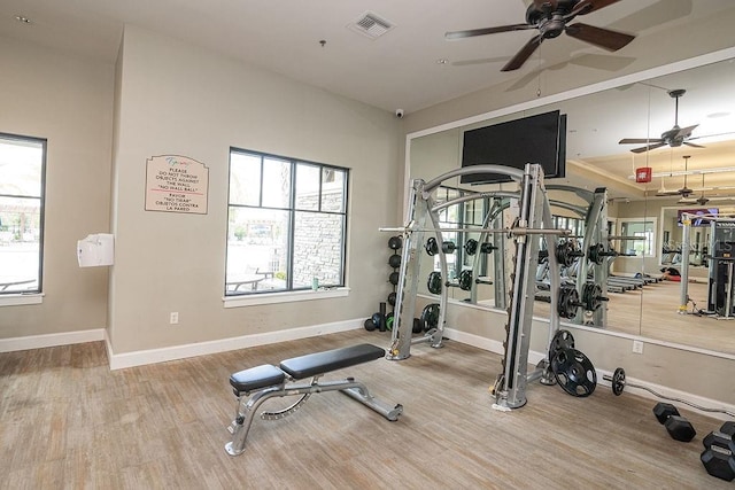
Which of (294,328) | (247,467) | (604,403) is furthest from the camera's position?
(294,328)

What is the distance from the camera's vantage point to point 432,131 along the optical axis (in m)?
5.55

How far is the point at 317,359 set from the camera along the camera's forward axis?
277cm

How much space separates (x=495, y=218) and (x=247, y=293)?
3307 mm

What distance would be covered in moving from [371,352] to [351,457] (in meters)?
0.81

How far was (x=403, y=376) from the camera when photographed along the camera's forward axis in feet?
12.3

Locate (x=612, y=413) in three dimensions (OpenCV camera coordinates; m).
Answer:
(2.03, 1.40, 3.09)

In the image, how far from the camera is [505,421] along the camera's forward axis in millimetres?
2898

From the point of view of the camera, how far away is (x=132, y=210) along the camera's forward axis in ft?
12.3

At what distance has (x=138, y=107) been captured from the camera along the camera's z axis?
3.75 m

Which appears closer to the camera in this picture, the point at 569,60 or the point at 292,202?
the point at 569,60

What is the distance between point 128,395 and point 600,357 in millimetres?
4396

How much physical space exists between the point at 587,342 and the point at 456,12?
11.4ft

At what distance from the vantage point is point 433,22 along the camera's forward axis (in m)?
3.50

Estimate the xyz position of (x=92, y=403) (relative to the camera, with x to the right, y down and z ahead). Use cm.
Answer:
(-218, 126, 296)

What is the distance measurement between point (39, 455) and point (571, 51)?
5484 mm

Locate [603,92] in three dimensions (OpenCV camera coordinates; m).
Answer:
(2.40, -1.56, 3.79)

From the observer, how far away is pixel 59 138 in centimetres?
426

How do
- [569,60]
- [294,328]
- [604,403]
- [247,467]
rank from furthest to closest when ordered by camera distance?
1. [294,328]
2. [569,60]
3. [604,403]
4. [247,467]

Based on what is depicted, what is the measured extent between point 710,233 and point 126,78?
5.71 m

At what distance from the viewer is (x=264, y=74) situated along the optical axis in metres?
4.61

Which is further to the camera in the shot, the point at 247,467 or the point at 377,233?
the point at 377,233

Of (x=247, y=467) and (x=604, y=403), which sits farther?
(x=604, y=403)
